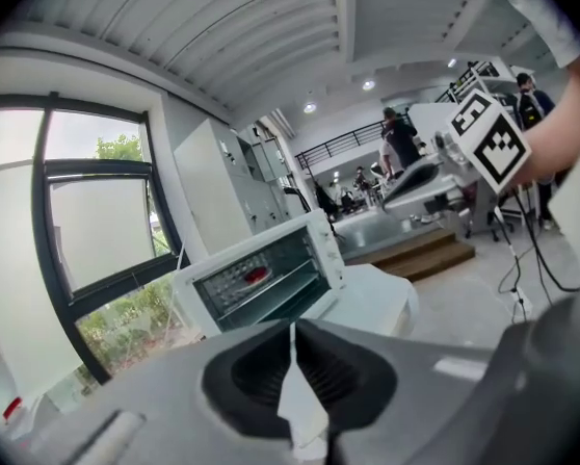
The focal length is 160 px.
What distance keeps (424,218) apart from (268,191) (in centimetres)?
200.1

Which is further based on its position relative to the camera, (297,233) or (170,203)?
(170,203)

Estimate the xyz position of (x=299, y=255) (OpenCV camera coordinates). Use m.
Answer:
(0.032, 0.073, 0.497)

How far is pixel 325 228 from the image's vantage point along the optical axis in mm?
445

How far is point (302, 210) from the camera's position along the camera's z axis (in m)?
2.090

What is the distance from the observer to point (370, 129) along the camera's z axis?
5718mm

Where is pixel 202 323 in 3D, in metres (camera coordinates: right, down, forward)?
(-0.160, 0.163, 0.237)

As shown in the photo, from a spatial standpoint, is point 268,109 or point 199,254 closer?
point 199,254

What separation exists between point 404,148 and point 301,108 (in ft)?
18.753

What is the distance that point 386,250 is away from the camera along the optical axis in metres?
1.699

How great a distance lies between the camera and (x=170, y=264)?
0.986 meters

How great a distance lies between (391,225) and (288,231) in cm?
267.4

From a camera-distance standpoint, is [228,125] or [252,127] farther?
[252,127]

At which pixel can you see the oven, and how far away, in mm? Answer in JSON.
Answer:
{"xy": [261, 275], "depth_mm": 461}

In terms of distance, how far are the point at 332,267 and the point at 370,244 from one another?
1809mm

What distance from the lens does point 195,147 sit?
91.1 cm

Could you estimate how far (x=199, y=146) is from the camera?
0.902 meters

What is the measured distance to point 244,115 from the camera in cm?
195.5
